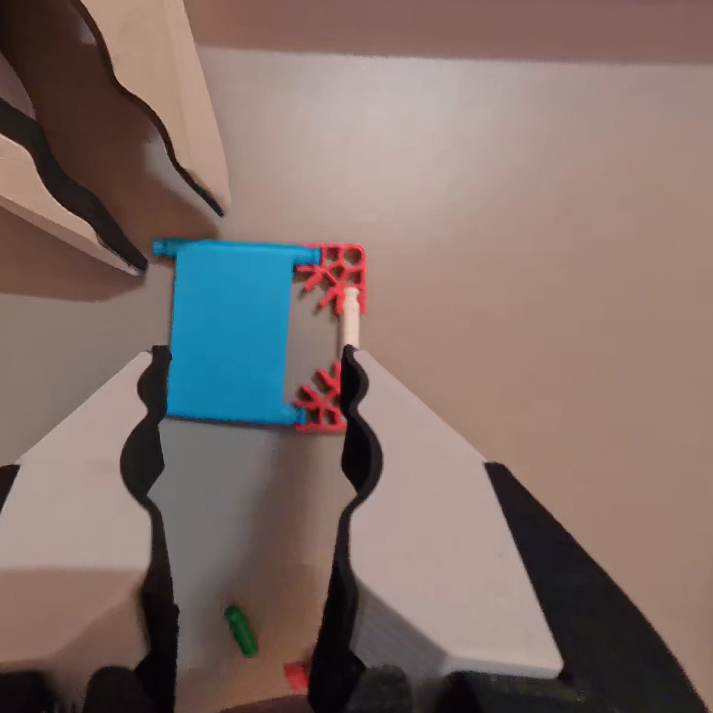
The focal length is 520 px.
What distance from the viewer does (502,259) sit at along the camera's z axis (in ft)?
0.650

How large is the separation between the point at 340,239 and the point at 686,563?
0.171 metres

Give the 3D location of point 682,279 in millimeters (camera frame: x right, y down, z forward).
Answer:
(109, -25, 212)

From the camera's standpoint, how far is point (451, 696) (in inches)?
2.54

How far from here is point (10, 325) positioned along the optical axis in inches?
6.27

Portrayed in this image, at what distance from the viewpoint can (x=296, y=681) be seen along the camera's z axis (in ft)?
0.568

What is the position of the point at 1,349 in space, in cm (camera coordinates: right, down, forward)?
(-12.2, -0.3, 15.8)

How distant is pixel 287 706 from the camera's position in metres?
0.176

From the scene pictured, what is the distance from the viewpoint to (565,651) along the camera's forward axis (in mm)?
66

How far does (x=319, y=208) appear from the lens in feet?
0.606

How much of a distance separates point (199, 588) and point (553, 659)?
5.49 inches

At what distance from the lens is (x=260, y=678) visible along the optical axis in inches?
6.85

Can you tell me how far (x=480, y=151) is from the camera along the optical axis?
19.7cm

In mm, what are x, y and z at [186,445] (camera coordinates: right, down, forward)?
(-61, 31, 171)
